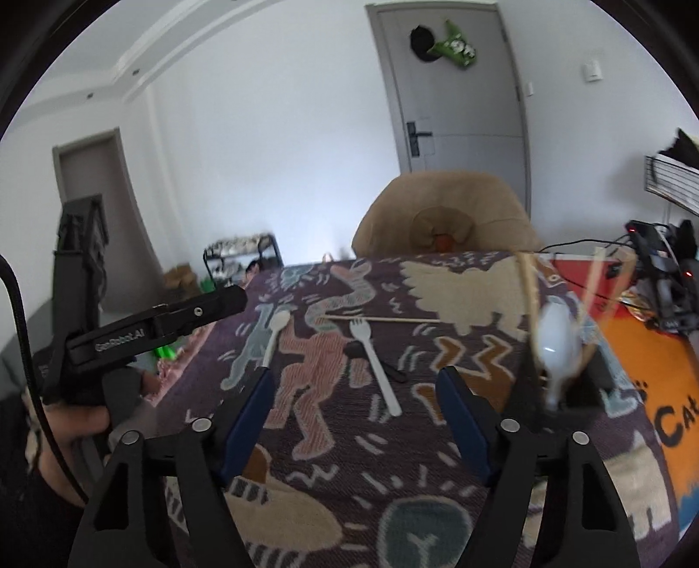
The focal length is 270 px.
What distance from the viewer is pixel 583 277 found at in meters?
0.396

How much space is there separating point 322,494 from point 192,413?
0.719 feet

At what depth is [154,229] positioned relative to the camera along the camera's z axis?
2.120 m

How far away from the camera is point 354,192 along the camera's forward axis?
1.666 metres

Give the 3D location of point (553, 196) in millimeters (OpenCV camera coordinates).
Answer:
(1072, -558, 1070)

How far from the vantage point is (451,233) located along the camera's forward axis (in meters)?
0.709

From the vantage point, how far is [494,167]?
4.516 feet

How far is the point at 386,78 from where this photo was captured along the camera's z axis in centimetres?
119.7

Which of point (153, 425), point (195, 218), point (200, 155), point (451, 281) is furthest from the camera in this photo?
point (195, 218)

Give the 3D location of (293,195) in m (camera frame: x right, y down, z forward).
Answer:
(-0.418, -0.730, 1.746)

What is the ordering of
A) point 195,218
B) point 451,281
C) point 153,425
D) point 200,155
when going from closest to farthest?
point 153,425
point 451,281
point 200,155
point 195,218

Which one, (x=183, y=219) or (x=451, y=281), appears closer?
(x=451, y=281)

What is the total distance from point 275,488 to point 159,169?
8.703 ft

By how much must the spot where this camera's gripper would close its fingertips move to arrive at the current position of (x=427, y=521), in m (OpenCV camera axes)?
(0.058, 0.143, 0.029)

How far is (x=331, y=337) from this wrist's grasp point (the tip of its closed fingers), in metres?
0.264

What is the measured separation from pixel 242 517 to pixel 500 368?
0.322 m

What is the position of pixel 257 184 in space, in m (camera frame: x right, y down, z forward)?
(-0.700, -0.844, 1.732)

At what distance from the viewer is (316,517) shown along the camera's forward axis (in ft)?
0.581

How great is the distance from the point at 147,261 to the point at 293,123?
1.901 metres

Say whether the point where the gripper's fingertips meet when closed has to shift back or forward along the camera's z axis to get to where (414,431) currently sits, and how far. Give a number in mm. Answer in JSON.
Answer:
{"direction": "forward", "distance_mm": 111}

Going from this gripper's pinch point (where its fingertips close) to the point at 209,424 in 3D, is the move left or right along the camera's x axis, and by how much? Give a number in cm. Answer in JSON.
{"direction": "left", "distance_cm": 4.8}

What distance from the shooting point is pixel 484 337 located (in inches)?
12.93

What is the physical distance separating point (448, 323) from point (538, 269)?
258mm

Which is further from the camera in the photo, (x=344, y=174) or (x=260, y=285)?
(x=344, y=174)

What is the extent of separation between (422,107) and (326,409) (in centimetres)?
167.1

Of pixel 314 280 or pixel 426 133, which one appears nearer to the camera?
pixel 314 280

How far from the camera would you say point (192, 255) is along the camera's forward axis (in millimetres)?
2219
